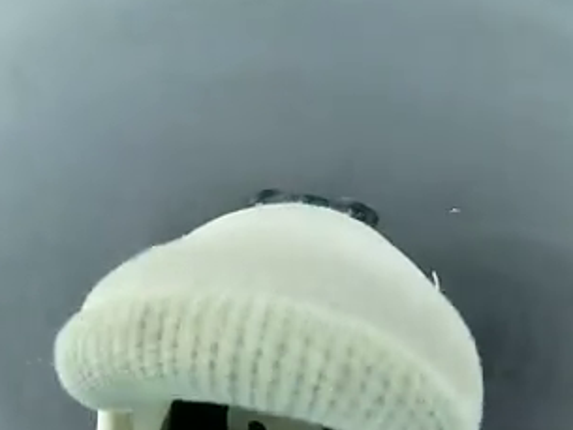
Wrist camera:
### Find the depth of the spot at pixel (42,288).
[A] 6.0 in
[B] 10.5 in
A

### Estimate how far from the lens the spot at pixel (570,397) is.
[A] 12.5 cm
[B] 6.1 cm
A

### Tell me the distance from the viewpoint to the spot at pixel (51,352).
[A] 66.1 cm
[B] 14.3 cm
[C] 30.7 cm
B

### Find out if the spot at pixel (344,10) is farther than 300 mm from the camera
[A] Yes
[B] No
B

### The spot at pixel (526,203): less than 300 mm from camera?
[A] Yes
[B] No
A

